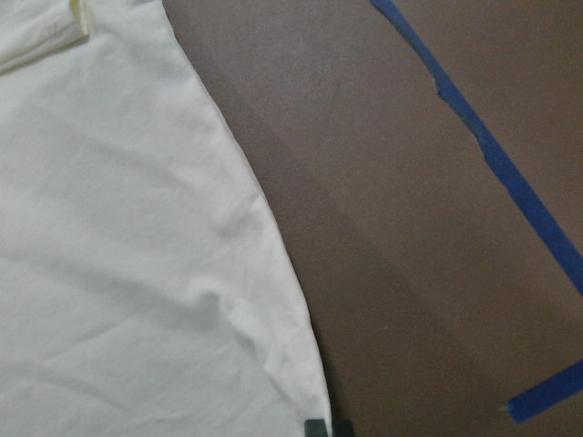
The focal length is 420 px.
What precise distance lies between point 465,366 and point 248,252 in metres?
0.113

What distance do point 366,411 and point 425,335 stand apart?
1.72 inches

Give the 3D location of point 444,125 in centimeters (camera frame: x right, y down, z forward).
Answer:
(7.6, -4.6, 21.1)

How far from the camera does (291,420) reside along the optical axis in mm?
193

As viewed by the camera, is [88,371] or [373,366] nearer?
[373,366]

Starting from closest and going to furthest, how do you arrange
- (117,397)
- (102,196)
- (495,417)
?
1. (495,417)
2. (117,397)
3. (102,196)

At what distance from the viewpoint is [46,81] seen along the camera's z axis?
0.253 metres

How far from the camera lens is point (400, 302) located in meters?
0.198

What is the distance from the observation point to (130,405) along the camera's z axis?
0.208 meters

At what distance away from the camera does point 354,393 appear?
0.635ft

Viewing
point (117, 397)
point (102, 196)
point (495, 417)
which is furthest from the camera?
point (102, 196)

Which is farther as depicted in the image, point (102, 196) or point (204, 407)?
point (102, 196)

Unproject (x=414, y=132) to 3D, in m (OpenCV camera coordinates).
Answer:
(0.061, -0.043, 0.213)

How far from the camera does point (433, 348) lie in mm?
192

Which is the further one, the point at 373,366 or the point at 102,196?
the point at 102,196

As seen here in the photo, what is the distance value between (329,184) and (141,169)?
10.4 cm

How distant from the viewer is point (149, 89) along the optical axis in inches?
9.44

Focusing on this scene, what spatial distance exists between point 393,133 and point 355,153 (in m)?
0.021

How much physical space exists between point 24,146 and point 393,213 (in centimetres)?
21.6

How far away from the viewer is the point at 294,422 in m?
0.193

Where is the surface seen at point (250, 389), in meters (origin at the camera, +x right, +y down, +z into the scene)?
(-0.020, 0.081, 0.199)

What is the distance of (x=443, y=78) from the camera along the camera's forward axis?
216 mm

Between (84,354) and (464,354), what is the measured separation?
18.7cm
